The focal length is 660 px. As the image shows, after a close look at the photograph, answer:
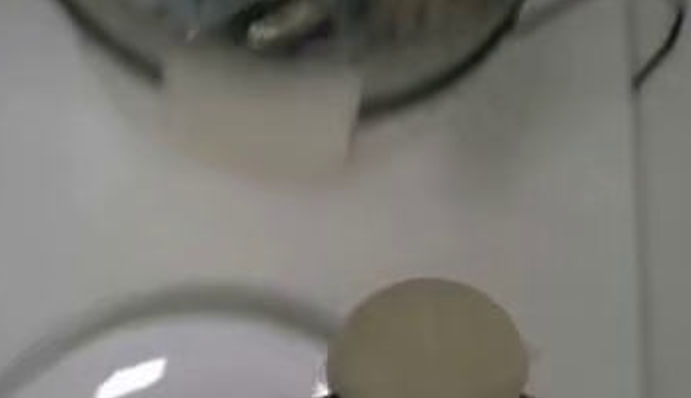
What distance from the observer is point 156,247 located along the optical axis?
0.468 metres

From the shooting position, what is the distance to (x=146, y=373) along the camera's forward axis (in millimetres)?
439

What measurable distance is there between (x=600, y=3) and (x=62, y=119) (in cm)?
45.8

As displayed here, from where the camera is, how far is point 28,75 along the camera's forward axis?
489mm

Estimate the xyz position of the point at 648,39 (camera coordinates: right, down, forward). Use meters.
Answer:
(0.268, -0.141, 0.571)

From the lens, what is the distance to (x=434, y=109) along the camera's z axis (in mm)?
532

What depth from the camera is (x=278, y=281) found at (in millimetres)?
475

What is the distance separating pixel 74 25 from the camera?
50.5 cm

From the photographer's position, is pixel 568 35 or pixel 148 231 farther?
pixel 568 35

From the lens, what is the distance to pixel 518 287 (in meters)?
0.502

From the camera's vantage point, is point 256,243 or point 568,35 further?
point 568,35

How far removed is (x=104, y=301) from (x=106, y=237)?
0.044 metres

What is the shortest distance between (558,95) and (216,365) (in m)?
0.354

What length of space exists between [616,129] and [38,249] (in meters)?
0.462

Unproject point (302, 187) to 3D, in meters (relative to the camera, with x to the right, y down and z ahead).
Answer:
(-0.031, -0.008, 0.497)

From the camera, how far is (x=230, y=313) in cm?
46.3

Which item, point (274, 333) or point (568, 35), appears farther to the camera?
point (568, 35)

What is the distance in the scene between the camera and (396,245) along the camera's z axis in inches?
19.53

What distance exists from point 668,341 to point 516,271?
134 mm

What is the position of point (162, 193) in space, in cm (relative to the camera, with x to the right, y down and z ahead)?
(-12.9, -0.3, 48.0)

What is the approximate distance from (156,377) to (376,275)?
16.9 centimetres
